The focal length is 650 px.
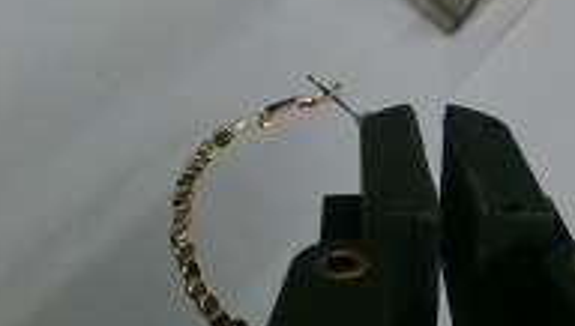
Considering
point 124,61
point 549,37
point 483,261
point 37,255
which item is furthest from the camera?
point 549,37

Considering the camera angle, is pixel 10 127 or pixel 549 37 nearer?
pixel 10 127

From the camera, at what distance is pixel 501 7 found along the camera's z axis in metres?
0.223

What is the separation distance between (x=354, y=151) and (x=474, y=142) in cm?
10.7

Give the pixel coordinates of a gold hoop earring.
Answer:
(211,210)

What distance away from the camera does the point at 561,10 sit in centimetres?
22.6

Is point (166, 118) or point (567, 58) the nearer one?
point (166, 118)

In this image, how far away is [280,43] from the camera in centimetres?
20.8

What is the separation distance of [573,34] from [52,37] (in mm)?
174

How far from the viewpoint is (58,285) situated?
6.94 inches

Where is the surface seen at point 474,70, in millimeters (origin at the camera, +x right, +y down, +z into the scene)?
(63, -31, 213)

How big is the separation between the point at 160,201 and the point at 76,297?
32 millimetres

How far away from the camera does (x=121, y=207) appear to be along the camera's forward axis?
185 mm

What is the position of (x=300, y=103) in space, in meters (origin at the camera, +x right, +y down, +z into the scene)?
(0.005, -0.018, 0.197)

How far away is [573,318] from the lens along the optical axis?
0.062 metres

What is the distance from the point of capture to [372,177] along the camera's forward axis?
0.277ft

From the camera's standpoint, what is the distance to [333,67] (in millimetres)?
207

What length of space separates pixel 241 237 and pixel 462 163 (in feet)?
0.348
